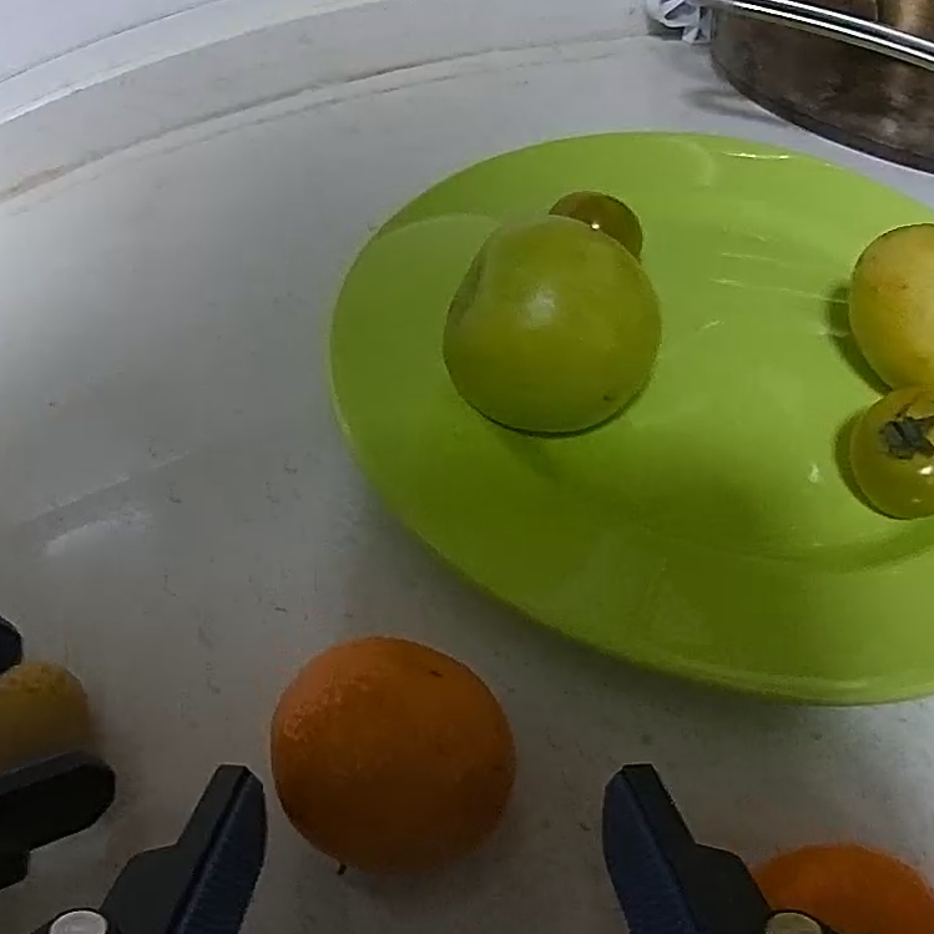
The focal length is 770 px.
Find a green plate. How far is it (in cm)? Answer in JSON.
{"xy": [696, 534], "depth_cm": 16.1}
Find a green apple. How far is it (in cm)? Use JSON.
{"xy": [550, 332], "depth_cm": 15.0}
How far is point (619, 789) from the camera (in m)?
0.108
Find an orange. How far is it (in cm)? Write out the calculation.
Pixel: (392, 742)
Endpoints: (271, 754), (514, 754)
Apparent span = 514 - 271 = 243 px
Real span: about 3.8 cm
Depth = focal length * real span / apparent span = 770 * 3.8 / 243 = 12.0 cm
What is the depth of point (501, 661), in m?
0.155
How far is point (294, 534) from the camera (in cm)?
17.9
